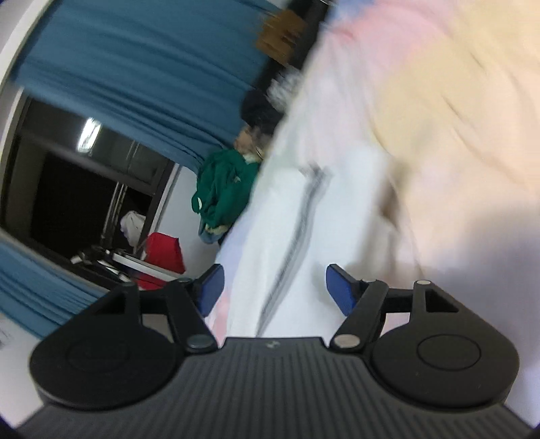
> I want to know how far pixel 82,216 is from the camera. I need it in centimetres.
140.5 centimetres
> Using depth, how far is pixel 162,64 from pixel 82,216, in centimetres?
116.8 centimetres
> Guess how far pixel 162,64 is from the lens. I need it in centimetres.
114.3 centimetres
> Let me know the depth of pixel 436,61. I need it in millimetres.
197 millimetres
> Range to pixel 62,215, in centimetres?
134.6 centimetres
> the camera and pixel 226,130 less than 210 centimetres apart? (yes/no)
yes
